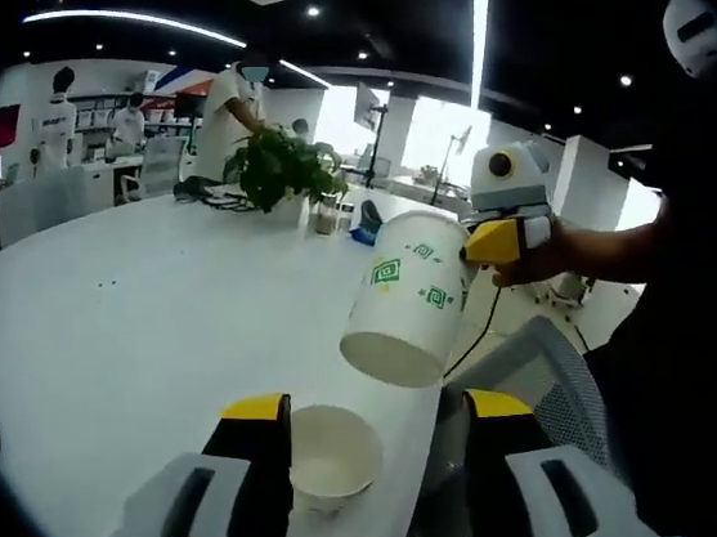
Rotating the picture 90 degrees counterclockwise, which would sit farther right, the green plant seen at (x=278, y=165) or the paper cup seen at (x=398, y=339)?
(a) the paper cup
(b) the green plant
(a)
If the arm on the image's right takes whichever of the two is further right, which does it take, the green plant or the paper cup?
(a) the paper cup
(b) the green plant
(a)
